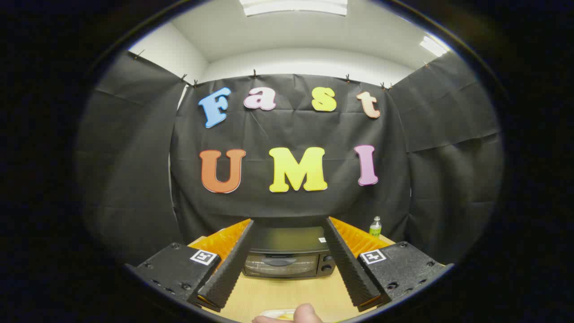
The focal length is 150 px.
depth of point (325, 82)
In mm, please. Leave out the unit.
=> 1074
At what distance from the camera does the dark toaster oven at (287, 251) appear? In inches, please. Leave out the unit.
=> 15.6
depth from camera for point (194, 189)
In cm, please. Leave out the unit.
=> 79.1
